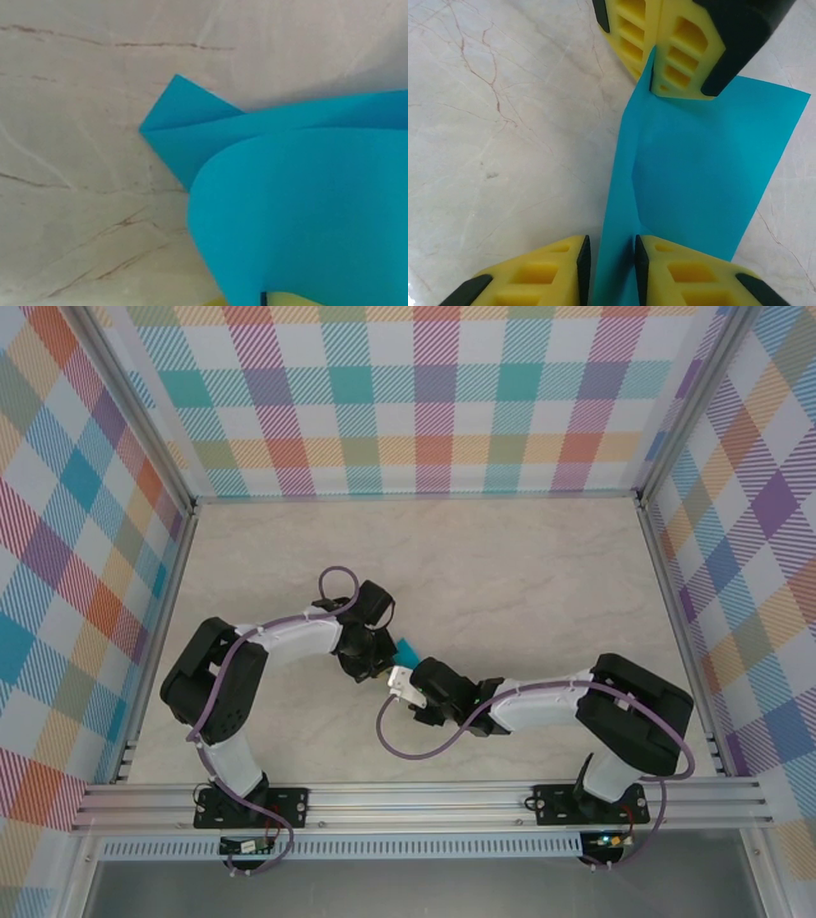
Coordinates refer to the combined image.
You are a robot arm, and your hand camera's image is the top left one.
- how far is the spot at pixel (23, 268) from the spot at pixel (124, 105) in real life
Answer in metres.
- Somewhere around 0.034 m.
- Report the depth value at the spot at pixel (294, 76). Answer in metres.
- 0.079 m.
- distance the spot at pixel (124, 24) and the spot at pixel (342, 171)
Answer in metres.
- Around 0.043 m, point to point.
- The spot at pixel (344, 68) is how far from the spot at pixel (294, 76)? Answer in metres.
- roughly 0.009 m
- What distance separates the spot at pixel (124, 24) from the camera? Answer in metres.
- About 0.068 m from the camera.
- The spot at pixel (124, 105) closer than 0.04 m to the lens?
- No
- What distance separates the spot at pixel (23, 268) from the camera? Answer in metres.
- It's roughly 0.085 m from the lens.
- For this image, determine the depth of the spot at pixel (342, 171). Answer in metres.
- About 0.082 m from the camera.
